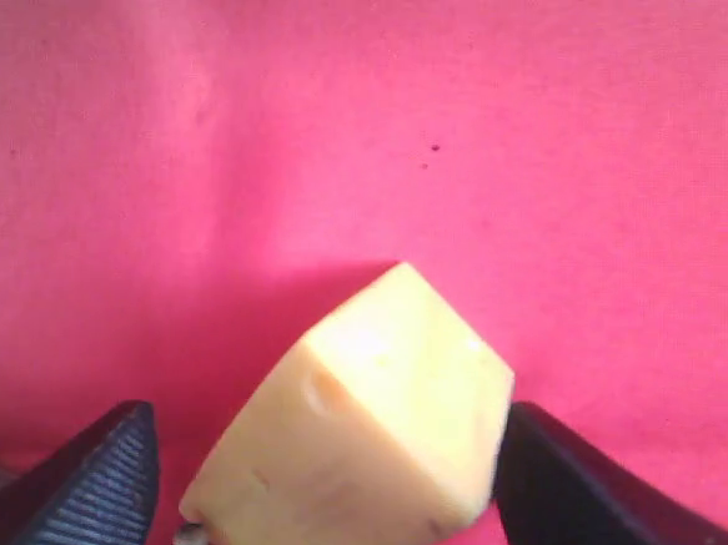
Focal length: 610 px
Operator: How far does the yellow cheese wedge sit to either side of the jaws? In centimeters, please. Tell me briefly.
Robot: About 0.4 centimetres to the right, I think.
